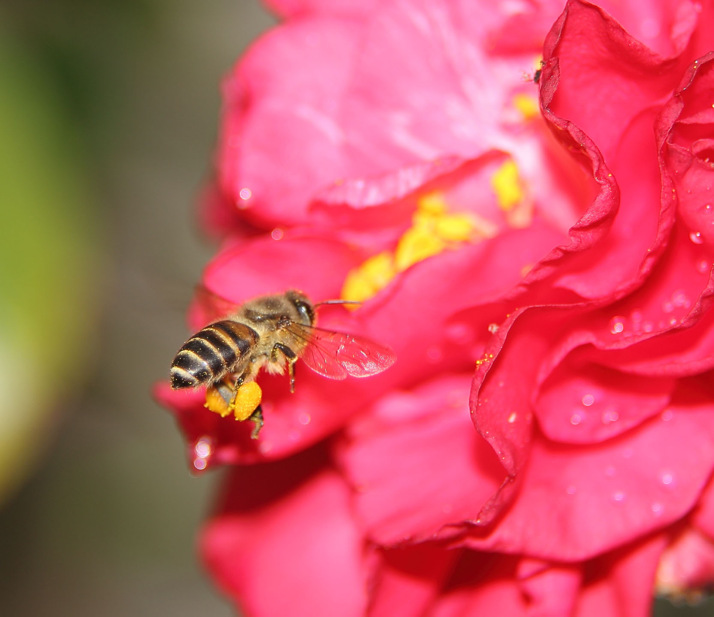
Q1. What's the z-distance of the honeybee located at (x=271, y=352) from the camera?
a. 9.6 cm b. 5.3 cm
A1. a

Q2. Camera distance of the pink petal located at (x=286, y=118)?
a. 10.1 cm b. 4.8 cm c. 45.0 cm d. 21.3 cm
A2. a

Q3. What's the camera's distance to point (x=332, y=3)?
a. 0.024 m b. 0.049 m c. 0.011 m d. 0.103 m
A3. d

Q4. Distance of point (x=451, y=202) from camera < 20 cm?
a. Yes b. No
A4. a

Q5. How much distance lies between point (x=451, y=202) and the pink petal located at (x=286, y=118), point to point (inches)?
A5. 0.6 in

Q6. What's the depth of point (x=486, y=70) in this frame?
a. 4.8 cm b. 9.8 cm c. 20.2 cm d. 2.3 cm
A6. b

